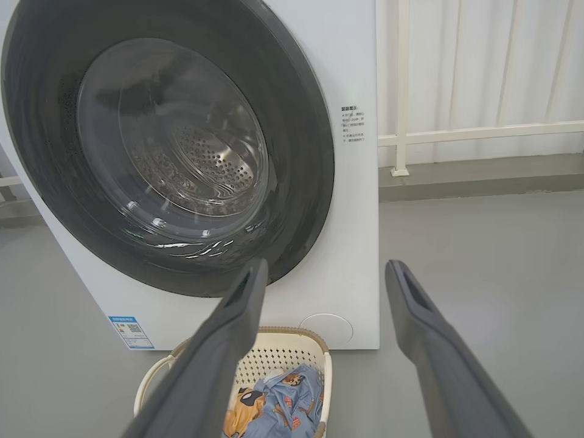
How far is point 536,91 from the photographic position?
3.324ft

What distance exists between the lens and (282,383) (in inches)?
19.53

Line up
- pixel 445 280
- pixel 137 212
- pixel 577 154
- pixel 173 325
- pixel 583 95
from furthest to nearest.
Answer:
pixel 577 154
pixel 583 95
pixel 445 280
pixel 173 325
pixel 137 212

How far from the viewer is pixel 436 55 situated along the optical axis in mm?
1040

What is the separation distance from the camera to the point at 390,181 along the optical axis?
118.6cm

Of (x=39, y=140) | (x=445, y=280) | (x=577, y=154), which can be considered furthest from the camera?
(x=577, y=154)

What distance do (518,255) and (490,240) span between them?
0.299 feet

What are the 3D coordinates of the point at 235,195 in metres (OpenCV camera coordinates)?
(-0.094, -0.038, 0.506)

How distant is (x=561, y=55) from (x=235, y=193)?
1208 mm

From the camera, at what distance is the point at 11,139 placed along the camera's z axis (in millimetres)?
437

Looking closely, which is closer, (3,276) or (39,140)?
(39,140)

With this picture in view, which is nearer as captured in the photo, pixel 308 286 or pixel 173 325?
pixel 308 286

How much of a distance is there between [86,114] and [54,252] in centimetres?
105.1

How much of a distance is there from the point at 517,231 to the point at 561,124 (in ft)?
1.782

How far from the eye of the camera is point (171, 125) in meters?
0.474

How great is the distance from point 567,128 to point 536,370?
1020mm

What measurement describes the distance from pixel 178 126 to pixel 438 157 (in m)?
1.150

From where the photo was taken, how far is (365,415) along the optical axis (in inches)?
19.67

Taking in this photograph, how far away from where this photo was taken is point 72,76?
0.403 meters

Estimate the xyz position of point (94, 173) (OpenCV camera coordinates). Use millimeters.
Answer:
(-306, -71, 487)

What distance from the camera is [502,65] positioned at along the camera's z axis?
100.5 cm

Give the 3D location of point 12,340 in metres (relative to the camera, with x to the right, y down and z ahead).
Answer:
(-0.732, 0.320, 0.817)

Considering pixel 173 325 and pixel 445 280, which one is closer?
pixel 173 325
